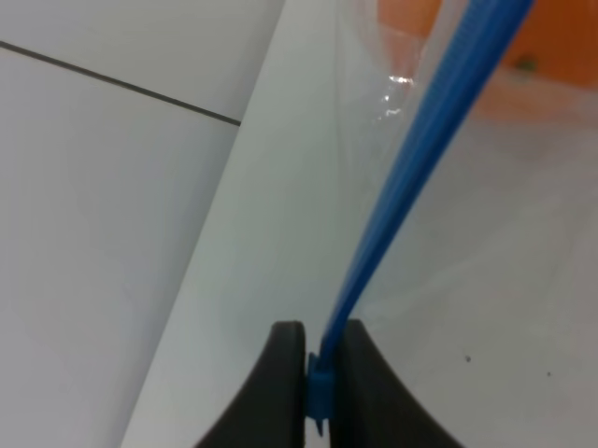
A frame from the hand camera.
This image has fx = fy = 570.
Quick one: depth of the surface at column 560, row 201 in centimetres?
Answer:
The camera is 21.0cm from the surface at column 560, row 201.
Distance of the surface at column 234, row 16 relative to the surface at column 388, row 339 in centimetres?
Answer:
Around 28.9cm, point to point.
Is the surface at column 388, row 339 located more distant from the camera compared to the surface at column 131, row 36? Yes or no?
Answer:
no
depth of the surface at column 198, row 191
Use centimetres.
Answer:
Looks like 48.0cm.
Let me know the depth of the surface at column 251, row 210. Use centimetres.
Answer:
39.3cm, roughly.
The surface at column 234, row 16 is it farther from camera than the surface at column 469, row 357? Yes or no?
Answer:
yes
